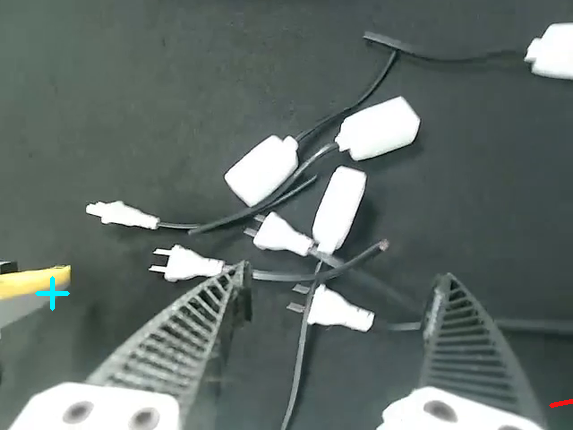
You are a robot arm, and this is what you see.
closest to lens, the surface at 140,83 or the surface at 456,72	the surface at 456,72
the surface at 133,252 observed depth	0.30 meters
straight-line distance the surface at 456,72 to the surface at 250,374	0.27 meters
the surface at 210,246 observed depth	0.29 meters
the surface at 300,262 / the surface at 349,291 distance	0.04 meters
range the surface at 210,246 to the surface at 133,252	0.06 meters
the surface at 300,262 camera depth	0.28 meters
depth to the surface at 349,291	0.27 meters
